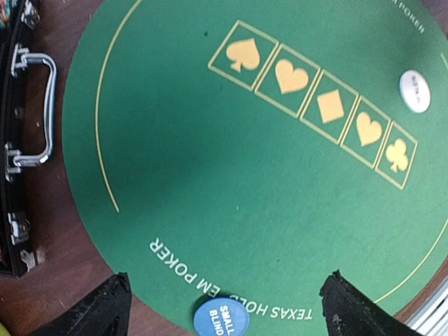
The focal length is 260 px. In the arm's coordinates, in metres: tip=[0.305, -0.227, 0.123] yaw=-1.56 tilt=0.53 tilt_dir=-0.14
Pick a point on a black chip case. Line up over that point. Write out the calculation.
Black chip case: at (2, 121)
Where the gripper would land: (216, 237)
Error right in the picture ≈ -0.185 m
Error up in the picture ≈ 0.092 m
Picture right, in the arm's axes = (cos(yaw), sin(yaw)) = (cos(-1.56), sin(-1.56)) = (0.011, -1.000)
Picture up, in the arm's axes = (-sin(yaw), cos(yaw)) = (1.000, 0.011)
Move = error right × picture right + error up × picture up = -0.185 × (0.011, -1.000) + 0.092 × (1.000, 0.011) = (0.090, 0.186) m
New position = tip + move = (0.305, -0.227) + (0.090, 0.186) = (0.395, -0.041) m
Length of the move = √(0.090² + 0.186²) = 0.207 m
Lined up already (within 0.02 m)? 0.207 ≥ 0.02, so no
